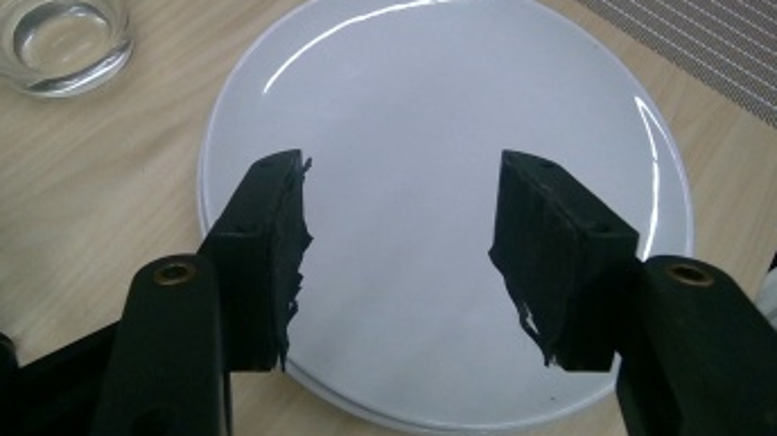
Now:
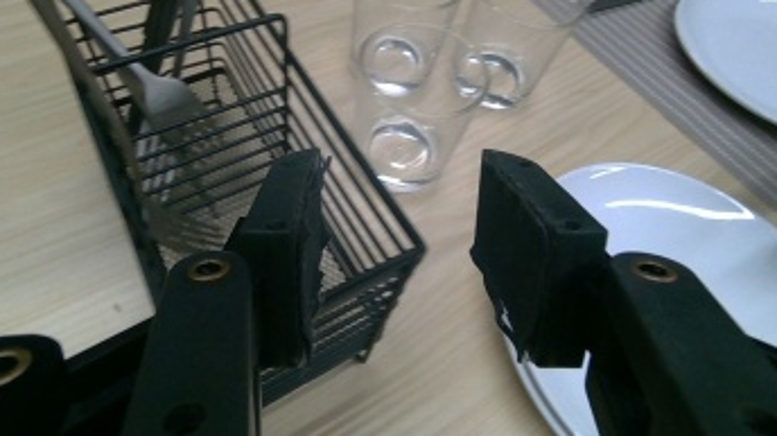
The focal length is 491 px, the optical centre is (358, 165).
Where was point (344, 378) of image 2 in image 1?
out of view
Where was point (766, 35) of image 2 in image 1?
out of view
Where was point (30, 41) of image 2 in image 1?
out of view
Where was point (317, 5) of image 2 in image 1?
out of view
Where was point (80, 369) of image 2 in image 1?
on the gripper
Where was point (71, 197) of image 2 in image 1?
out of view
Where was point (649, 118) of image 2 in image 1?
out of view
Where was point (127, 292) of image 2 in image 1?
out of view
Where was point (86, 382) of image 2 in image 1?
on the gripper
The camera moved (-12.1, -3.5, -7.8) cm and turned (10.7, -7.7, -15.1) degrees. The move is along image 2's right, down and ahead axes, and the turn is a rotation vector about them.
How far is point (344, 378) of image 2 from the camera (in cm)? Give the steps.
In image 1: out of view, so can't triangulate
Depth by eye ≈ 25.4 cm
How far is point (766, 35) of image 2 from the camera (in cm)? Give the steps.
In image 1: out of view, so can't triangulate
Depth by eye ≈ 46.0 cm
